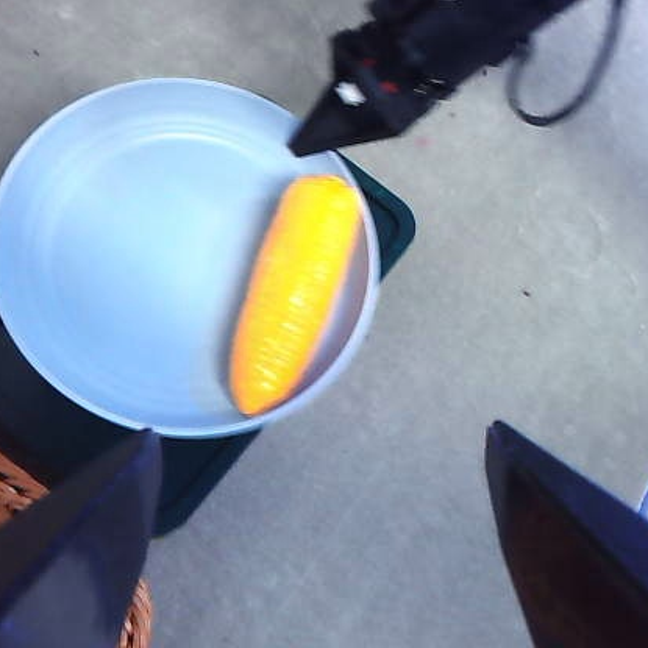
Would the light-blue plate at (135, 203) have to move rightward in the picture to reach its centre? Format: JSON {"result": "yes"}
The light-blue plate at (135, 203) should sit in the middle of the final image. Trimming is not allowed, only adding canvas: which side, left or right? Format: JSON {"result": "left"}
